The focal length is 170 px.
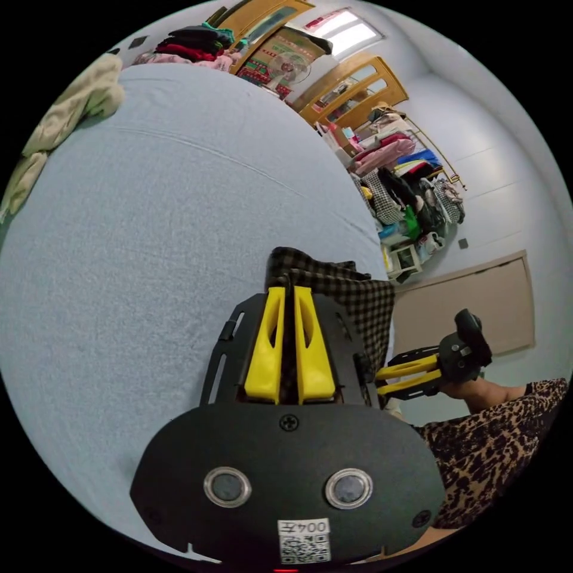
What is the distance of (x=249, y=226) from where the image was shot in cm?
22.7

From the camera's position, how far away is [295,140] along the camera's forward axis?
15.22 inches

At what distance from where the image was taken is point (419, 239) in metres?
1.534

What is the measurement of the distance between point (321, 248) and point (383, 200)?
147.2cm

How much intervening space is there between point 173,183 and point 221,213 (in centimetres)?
8.1

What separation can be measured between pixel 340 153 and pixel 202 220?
257.7 centimetres

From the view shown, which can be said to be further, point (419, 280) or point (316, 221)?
point (419, 280)

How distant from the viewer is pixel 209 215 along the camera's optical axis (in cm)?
19.0

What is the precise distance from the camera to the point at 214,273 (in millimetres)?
183

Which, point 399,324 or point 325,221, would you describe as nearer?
point 325,221

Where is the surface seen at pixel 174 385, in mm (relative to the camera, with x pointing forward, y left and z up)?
(130, 113, -92)

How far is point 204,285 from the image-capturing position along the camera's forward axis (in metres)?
0.173

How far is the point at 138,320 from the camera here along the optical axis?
12.2cm

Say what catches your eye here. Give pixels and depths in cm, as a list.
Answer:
- bed (149, 239): 14.0 cm

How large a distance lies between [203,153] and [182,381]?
1.040 ft

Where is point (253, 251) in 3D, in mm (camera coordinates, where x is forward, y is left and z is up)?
(223, 47, 56)

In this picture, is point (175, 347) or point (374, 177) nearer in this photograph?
point (175, 347)

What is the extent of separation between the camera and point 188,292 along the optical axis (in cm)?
16.1
